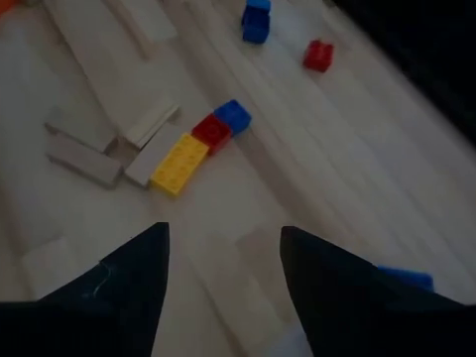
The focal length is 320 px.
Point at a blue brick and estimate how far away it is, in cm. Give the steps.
Location: (231, 113)
Edges: (224, 105), (244, 128)
Size in the image = sqrt((244 - 224)^2 + (128 - 105)^2) = 30 px
Actual size ≈ 3.5 cm
Depth = focal length * actual size / size in the image = 320 * 3.5 / 30 = 37.3 cm
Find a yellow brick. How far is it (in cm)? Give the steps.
Location: (172, 175)
Edges: (161, 190), (197, 139)
Size in the image = sqrt((197 - 161)^2 + (190 - 139)^2) = 62 px
Actual size ≈ 6.6 cm
Depth = focal length * actual size / size in the image = 320 * 6.6 / 62 = 34.1 cm
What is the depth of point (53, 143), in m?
0.33
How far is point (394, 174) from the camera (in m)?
0.38
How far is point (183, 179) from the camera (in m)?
0.32
